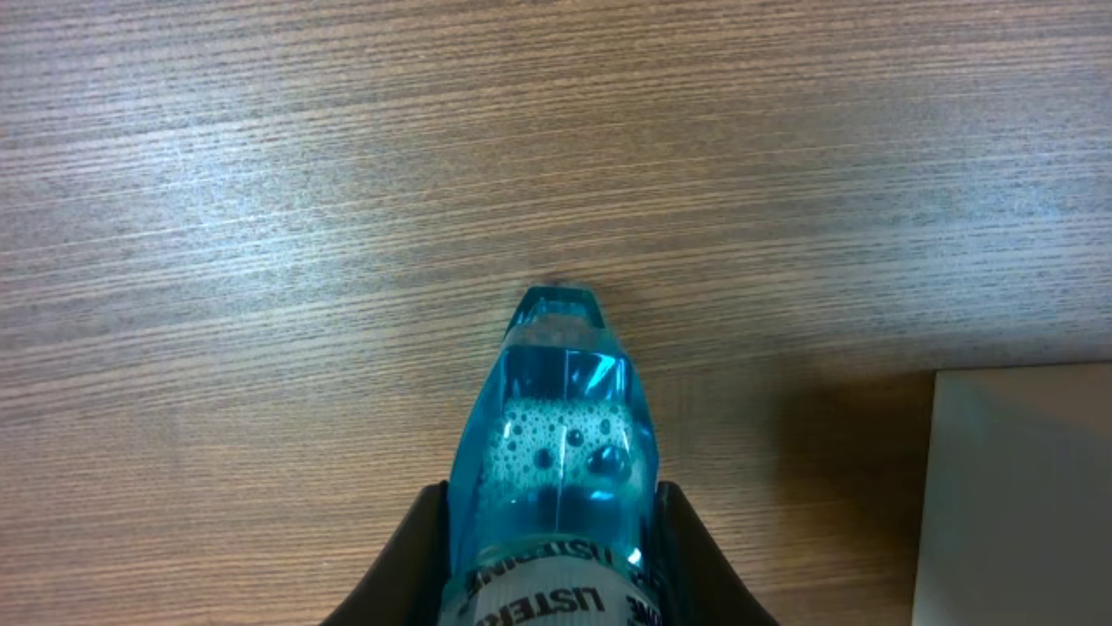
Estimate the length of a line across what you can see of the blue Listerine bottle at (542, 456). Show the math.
Actual size: about 3.3 cm
Edge pixels: (457, 456), (657, 456)
Size in pixels = 657 - 457 = 200 px
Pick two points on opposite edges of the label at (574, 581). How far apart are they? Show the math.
Actual size: about 2.6 cm
Edge pixels: (459, 581), (648, 581)
Size in pixels = 648 - 459 = 189 px
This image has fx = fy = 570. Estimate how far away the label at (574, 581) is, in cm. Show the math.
Distance from the camera = focal length * actual size / size in pixels = 570 * 2.6 / 189 = 7.8 cm
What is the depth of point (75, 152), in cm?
19.8
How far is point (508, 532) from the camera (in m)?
0.081
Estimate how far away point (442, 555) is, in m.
0.075
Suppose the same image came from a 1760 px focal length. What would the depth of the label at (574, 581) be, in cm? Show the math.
Distance from the camera = focal length * actual size / size in pixels = 1760 * 2.6 / 189 = 24.2 cm
